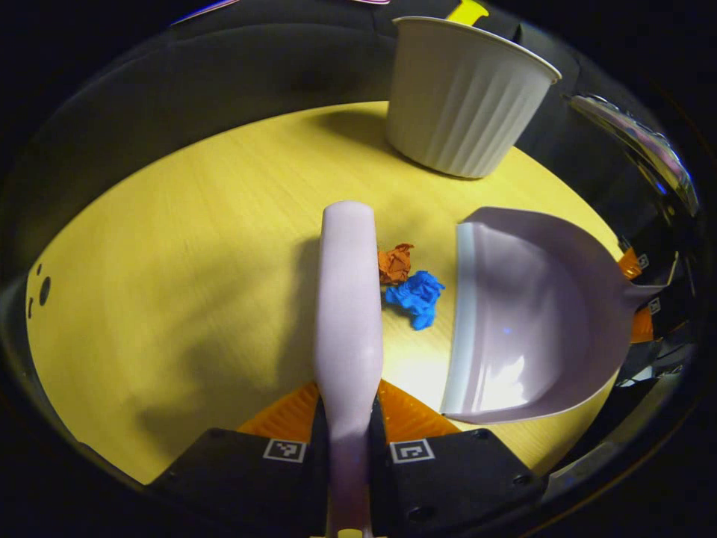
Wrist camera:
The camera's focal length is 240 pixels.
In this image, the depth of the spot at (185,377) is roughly 145 mm.
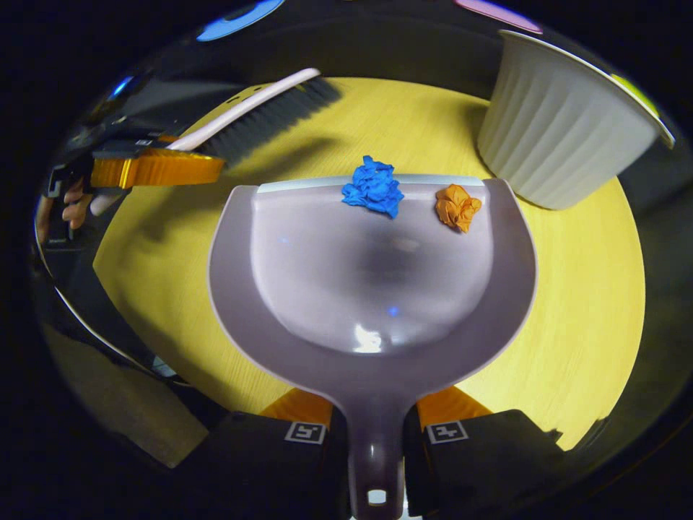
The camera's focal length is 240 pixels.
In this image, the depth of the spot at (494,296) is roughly 126 mm.
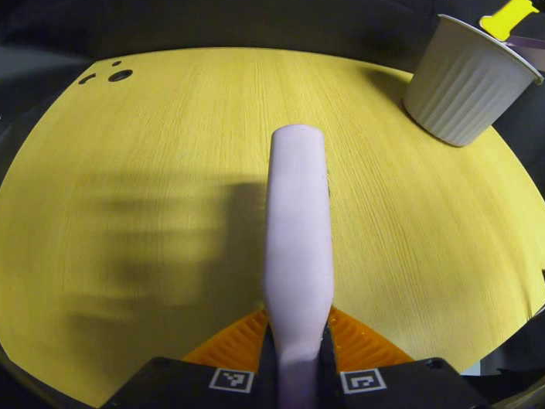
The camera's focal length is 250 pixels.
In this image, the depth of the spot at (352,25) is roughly 343 mm.
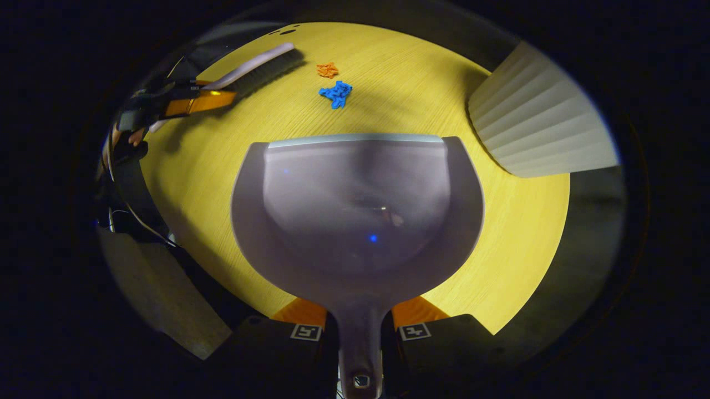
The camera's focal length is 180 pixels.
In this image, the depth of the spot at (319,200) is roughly 161 mm.
